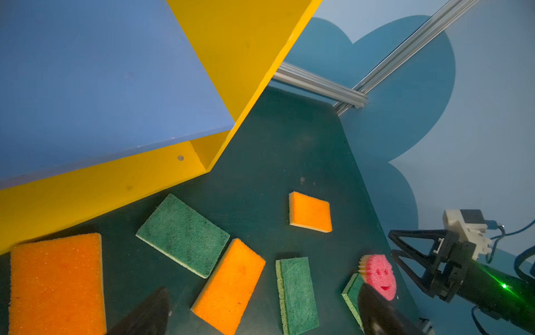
Q1. need distance the orange sponge @ 220,305 to the round pink smiley sponge @ 374,267
A1. 38.8 centimetres

Q2. How far off is the green sponge @ 177,231 from whoever took this picture?
A2. 27.6 centimetres

Q3. Work out which of the round pink smiley sponge @ 374,267 and the orange sponge @ 220,305 is closer to the camera.
A3. the orange sponge

